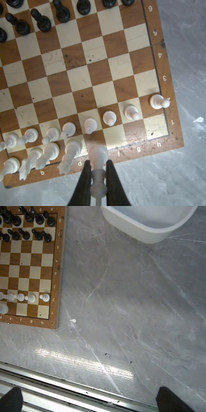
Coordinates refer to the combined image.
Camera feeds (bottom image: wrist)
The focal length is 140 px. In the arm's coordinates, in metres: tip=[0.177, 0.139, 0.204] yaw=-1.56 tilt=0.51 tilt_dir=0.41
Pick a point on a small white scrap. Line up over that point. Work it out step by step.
Small white scrap: pixel (72, 320)
Going straight down, the gripper lands at: (108, 340)
Error right in the picture ≈ -0.075 m
Error up in the picture ≈ 0.038 m
Picture right, in the arm's axes = (cos(yaw), sin(yaw)) = (cos(-1.56), sin(-1.56)) = (0.011, -1.000)
Picture up, in the arm's axes = (-sin(yaw), cos(yaw)) = (1.000, 0.011)
Move = error right · picture right + error up · picture up = -0.075 · (0.011, -1.000) + 0.038 · (1.000, 0.011) = (0.037, 0.075) m
New position = tip + move = (0.177, 0.139) + (0.037, 0.075) = (0.214, 0.214) m
Distance to move = √(0.037² + 0.075²) = 0.084 m
Lined up before moving (within 0.02 m)? 0.084 ≥ 0.02, so no
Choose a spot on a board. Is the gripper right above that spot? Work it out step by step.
Board: pixel (61, 258)
Going straight down, the gripper lands at: (108, 340)
Error right in the picture ≈ -0.094 m
Error up in the picture ≈ 0.158 m
Picture right, in the arm's axes = (cos(yaw), sin(yaw)) = (cos(-1.56), sin(-1.56)) = (0.011, -1.000)
Picture up, in the arm's axes = (-sin(yaw), cos(yaw)) = (1.000, 0.011)
Move = error right · picture right + error up · picture up = -0.094 · (0.011, -1.000) + 0.158 · (1.000, 0.011) = (0.157, 0.096) m
New position = tip + move = (0.177, 0.139) + (0.157, 0.096) = (0.334, 0.235) m
Distance to move = √(0.157² + 0.096²) = 0.184 m
Lined up (within 0.02 m)? 0.184 ≥ 0.02, so no
